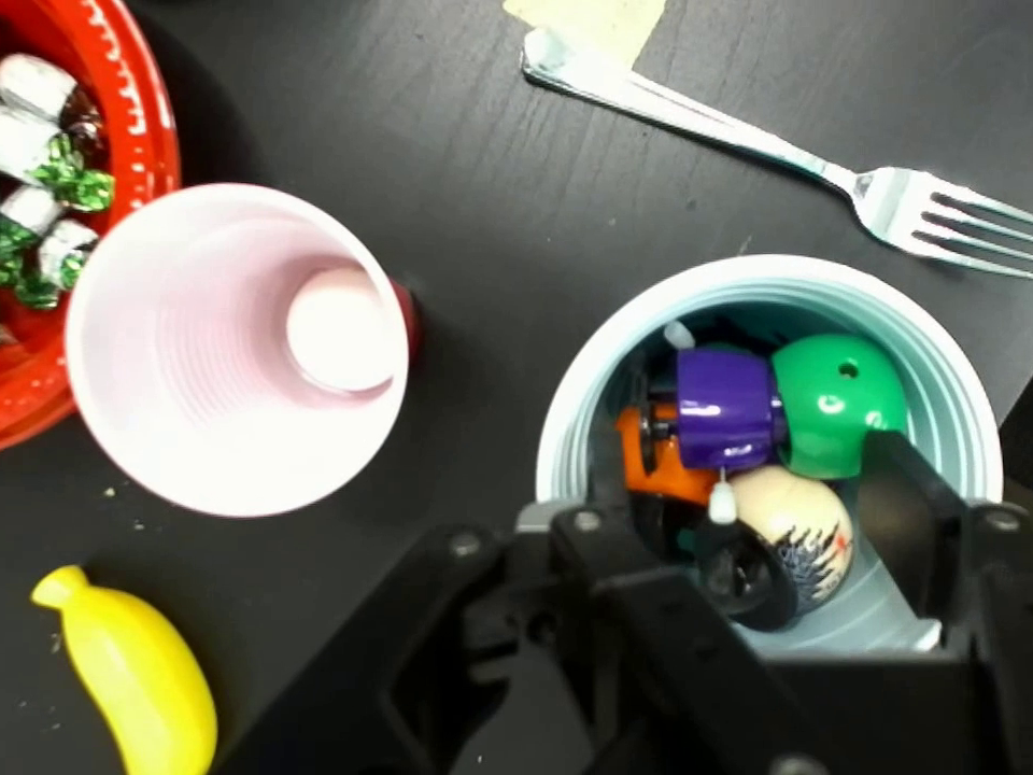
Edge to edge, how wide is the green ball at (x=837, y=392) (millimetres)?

26 millimetres.

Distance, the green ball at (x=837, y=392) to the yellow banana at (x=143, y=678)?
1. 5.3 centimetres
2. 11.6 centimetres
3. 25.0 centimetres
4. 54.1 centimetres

3. 25.0 centimetres

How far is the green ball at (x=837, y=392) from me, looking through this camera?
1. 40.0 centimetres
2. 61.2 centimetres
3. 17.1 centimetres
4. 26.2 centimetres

3. 17.1 centimetres

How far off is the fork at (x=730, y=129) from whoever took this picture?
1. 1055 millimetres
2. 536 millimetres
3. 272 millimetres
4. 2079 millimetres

3. 272 millimetres

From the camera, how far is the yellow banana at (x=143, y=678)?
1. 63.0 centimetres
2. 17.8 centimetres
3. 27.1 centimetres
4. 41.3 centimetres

3. 27.1 centimetres

